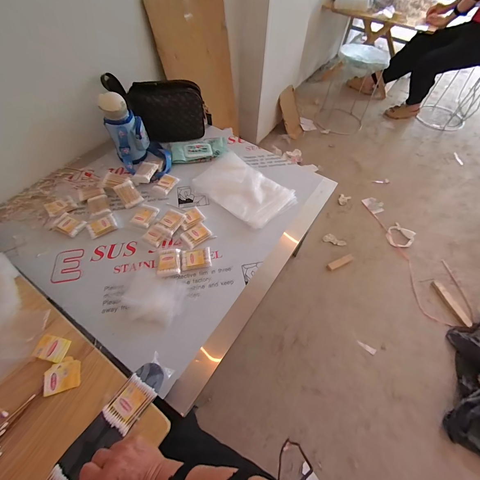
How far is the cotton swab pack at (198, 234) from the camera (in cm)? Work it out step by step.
Edge pixels: (184, 243), (207, 228)
True span ≈ 7.7 cm
Apparent span = √((207 - 184)² + (243 - 228)²) = 27 px
Focal length ≈ 250 px
Depth = focal length · true span / apparent span = 250 · 7.7 / 27 = 71.3 cm
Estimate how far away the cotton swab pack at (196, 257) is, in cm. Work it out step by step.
Edge pixels: (180, 261), (210, 256)
True span ≈ 7.9 cm
Apparent span = √((210 - 180)² + (261 - 256)²) = 30 px
Depth = focal length · true span / apparent span = 250 · 7.9 / 30 = 65.8 cm
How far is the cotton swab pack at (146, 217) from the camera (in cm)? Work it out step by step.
Edge pixels: (151, 206), (138, 226)
True span ≈ 7.0 cm
Apparent span = √((151 - 138)² + (226 - 206)²) = 24 px
Depth = focal length · true span / apparent span = 250 · 7.0 / 24 = 72.9 cm
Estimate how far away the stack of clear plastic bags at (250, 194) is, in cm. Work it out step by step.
Edge pixels: (210, 165), (281, 212)
True span ≈ 27.0 cm
Apparent span = √((281 - 210)² + (212 - 165)²) = 85 px
Depth = focal length · true span / apparent span = 250 · 27.0 / 85 = 79.4 cm
